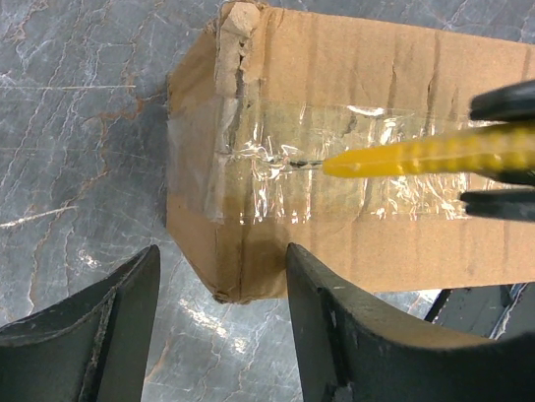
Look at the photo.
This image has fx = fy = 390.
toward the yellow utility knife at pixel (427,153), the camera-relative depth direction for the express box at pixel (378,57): closer
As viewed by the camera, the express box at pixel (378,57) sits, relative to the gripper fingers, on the right.
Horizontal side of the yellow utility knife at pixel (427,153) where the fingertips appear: left
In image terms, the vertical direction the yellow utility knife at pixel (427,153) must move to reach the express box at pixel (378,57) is up.
